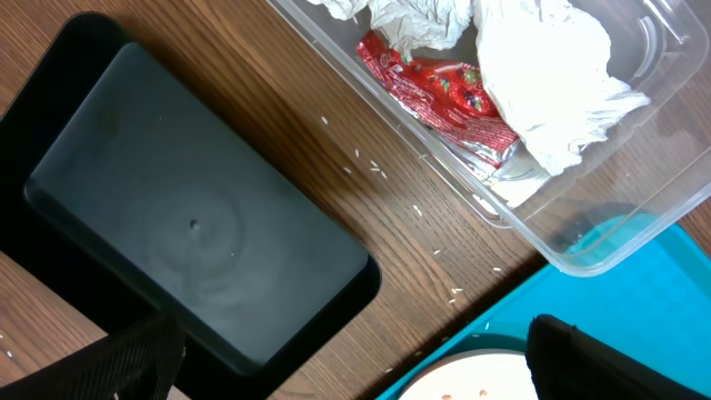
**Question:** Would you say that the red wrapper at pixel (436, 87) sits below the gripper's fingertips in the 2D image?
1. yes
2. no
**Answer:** 2

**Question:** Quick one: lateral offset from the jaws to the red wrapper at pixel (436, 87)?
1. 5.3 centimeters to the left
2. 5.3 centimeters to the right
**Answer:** 2

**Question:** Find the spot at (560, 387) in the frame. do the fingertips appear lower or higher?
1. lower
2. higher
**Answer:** 2

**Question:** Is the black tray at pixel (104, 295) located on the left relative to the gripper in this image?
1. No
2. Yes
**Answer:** 2

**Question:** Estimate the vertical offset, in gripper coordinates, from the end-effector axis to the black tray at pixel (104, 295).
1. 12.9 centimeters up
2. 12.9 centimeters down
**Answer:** 2

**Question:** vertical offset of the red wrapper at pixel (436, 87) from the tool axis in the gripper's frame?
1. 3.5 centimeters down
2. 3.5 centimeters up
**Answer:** 2

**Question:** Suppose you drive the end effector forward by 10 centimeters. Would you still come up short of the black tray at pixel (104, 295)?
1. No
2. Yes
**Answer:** 2

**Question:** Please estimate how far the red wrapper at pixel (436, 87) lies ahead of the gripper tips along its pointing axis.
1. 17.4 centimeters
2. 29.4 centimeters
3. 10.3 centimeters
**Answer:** 1

